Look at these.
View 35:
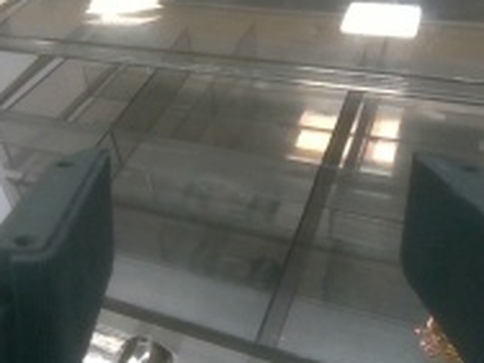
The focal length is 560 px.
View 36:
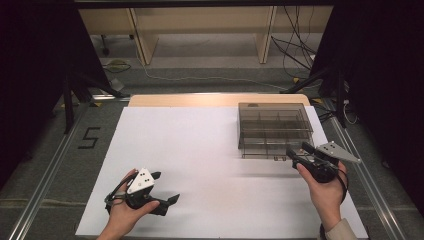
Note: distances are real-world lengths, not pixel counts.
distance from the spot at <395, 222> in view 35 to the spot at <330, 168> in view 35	1.2 inches
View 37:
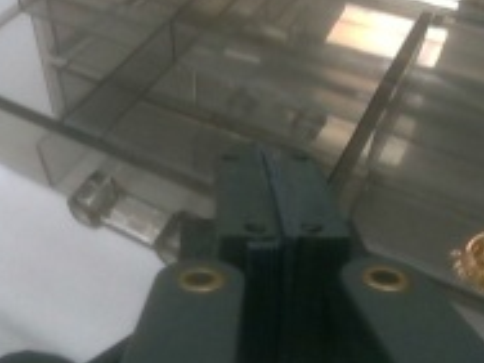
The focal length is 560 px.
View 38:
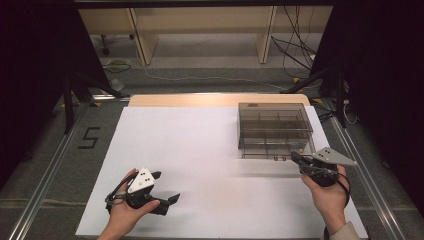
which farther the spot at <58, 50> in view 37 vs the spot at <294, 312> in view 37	The spot at <58, 50> in view 37
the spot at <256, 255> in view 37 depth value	3.0 inches
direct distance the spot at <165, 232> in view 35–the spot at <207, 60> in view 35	3.3 inches
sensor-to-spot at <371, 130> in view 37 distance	7.6 inches
